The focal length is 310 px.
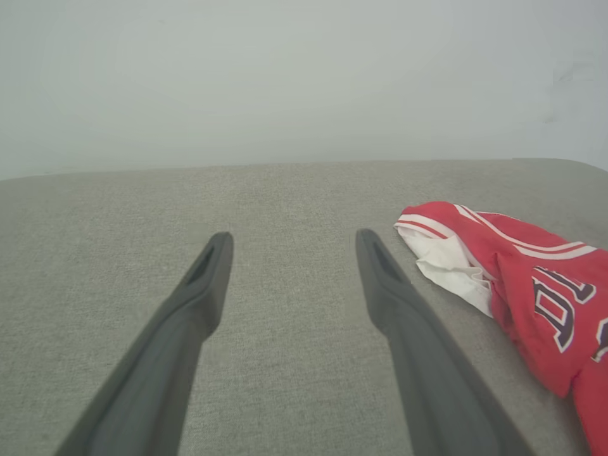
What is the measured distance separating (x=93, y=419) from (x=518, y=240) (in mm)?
346

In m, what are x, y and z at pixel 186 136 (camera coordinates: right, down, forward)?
(-0.221, -0.173, 0.576)

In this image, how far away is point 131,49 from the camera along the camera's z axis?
1.549ft

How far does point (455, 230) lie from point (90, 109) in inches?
23.47

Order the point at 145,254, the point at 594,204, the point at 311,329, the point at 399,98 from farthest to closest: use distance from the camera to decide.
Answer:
the point at 399,98
the point at 594,204
the point at 145,254
the point at 311,329

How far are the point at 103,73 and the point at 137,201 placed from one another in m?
0.29

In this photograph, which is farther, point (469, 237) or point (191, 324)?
point (469, 237)

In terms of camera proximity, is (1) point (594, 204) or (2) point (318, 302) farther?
(1) point (594, 204)

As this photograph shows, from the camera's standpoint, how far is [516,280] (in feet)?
0.77

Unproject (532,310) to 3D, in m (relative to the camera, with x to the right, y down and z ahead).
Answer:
(0.162, 0.058, 0.214)

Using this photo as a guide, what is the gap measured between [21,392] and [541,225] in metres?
0.51

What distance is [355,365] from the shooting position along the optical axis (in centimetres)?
22.3

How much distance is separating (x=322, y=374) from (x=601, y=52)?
2.908 ft

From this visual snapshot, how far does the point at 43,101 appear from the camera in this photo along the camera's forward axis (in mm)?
496

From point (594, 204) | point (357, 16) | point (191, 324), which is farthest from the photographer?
point (357, 16)

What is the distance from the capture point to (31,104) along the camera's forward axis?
1.624 ft

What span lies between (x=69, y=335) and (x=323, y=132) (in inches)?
20.54

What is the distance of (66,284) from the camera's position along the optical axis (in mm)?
259

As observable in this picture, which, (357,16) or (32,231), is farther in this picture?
(357,16)

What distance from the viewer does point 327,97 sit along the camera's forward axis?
1.885ft

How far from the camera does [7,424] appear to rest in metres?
0.18

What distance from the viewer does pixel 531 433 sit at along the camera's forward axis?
0.655 ft

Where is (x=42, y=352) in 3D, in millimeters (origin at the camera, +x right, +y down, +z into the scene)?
(-185, 88, 214)
